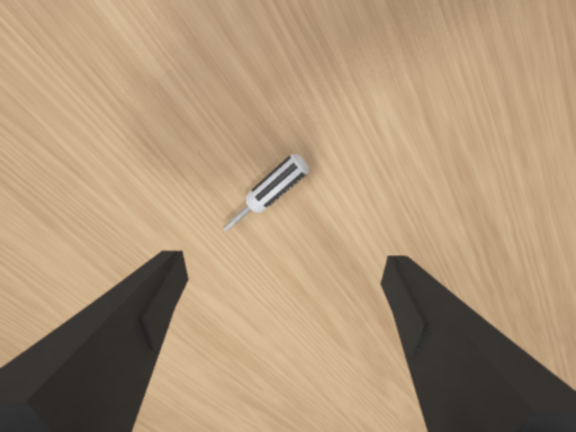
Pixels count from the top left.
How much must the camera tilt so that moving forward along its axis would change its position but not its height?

63 degrees

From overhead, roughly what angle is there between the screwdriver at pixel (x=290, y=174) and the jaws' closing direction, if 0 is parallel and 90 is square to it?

43 degrees

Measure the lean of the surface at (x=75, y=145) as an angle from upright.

90 degrees

